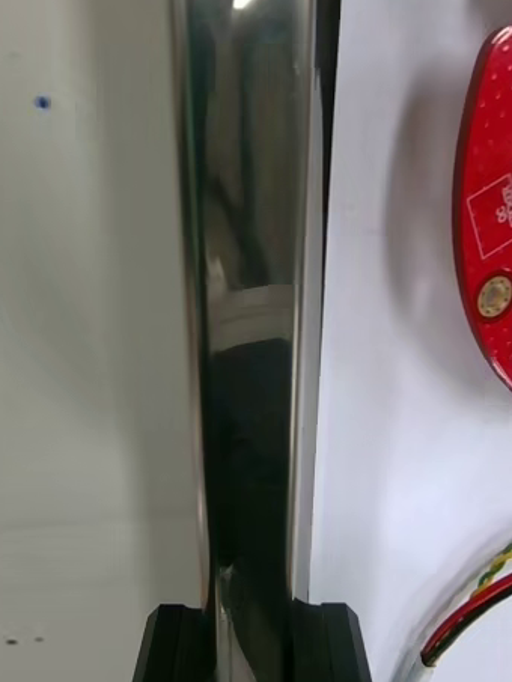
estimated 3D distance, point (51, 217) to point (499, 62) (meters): 0.076
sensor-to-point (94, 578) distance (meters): 0.134
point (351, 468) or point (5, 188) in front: point (5, 188)
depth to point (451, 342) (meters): 0.120
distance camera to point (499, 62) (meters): 0.094
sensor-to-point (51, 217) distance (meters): 0.096
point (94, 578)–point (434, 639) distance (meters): 0.094
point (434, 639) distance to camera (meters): 0.162
